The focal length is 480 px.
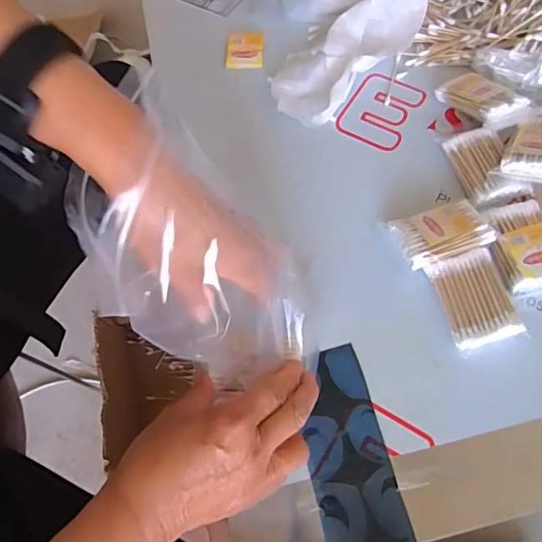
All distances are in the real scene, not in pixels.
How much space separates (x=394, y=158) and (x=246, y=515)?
338 mm

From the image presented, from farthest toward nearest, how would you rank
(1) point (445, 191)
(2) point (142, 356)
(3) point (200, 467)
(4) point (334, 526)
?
1. (2) point (142, 356)
2. (1) point (445, 191)
3. (4) point (334, 526)
4. (3) point (200, 467)

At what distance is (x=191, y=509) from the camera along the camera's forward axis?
294 mm

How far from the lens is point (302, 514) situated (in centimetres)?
34.5

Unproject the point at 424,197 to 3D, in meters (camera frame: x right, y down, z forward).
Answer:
(0.143, -0.069, 0.438)

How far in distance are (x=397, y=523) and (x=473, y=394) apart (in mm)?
111

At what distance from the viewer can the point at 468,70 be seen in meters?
0.494

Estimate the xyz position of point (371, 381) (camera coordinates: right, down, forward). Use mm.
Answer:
(80, 88, 383)

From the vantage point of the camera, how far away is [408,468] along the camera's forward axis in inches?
13.96

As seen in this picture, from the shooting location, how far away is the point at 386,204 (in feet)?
1.440

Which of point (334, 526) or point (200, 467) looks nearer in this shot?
point (200, 467)

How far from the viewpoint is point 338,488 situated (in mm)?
353

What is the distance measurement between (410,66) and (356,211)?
0.192 meters

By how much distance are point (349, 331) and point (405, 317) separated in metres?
0.049

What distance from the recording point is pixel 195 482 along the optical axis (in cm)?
28.9

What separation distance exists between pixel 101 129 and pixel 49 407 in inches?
28.62

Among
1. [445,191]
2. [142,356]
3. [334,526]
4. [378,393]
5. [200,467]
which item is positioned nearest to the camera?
[200,467]

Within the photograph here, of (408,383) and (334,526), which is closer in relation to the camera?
(334,526)

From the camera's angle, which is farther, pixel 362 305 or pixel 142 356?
pixel 142 356

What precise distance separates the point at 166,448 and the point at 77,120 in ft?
0.632

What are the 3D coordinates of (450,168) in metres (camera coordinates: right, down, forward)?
(0.170, -0.098, 0.445)

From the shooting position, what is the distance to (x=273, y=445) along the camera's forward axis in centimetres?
31.2

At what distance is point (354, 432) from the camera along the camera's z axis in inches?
14.42
